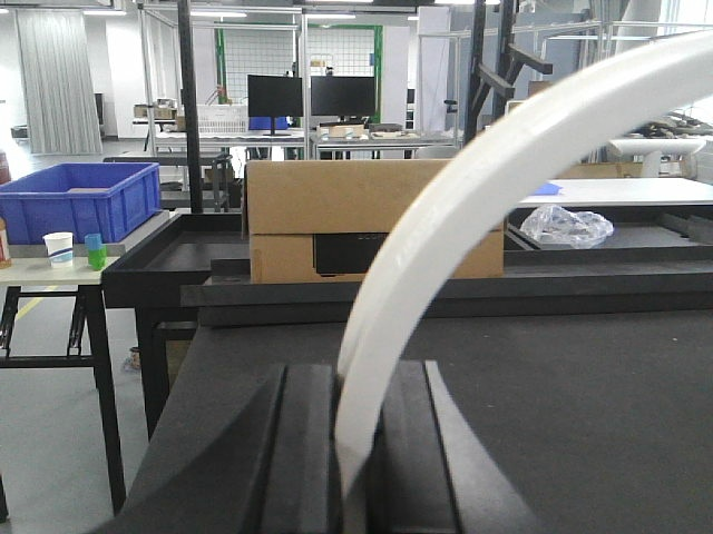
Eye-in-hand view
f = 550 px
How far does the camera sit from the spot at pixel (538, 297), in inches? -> roughly 39.3 inches
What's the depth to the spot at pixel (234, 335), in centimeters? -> roughly 93.8 centimeters
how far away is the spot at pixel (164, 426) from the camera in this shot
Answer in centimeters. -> roughly 70.0 centimeters
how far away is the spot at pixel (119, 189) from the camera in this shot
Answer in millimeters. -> roughly 1487 millimeters
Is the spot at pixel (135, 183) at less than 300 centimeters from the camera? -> yes
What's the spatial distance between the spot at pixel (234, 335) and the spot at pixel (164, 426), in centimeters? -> roughly 25.2 centimeters
